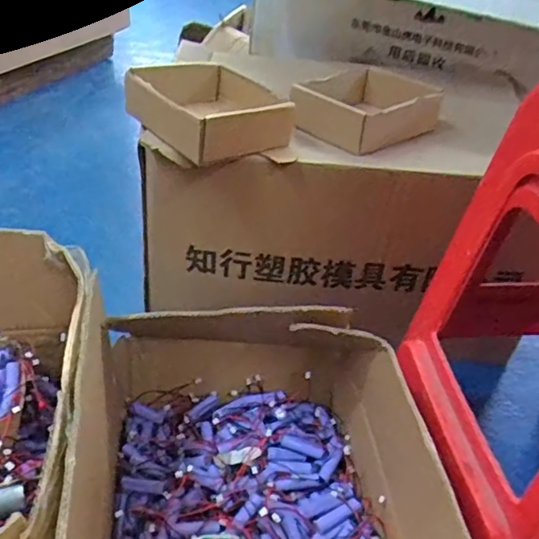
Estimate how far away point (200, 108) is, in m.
0.649
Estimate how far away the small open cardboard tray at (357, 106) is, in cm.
74.4
